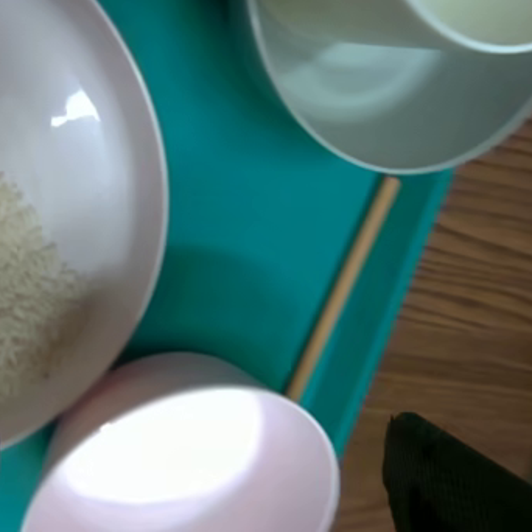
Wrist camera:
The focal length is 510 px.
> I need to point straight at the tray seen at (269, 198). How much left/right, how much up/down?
right: 3.1 cm, then up: 0.3 cm
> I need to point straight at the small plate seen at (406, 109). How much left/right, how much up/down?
right: 8.0 cm, then up: 3.8 cm
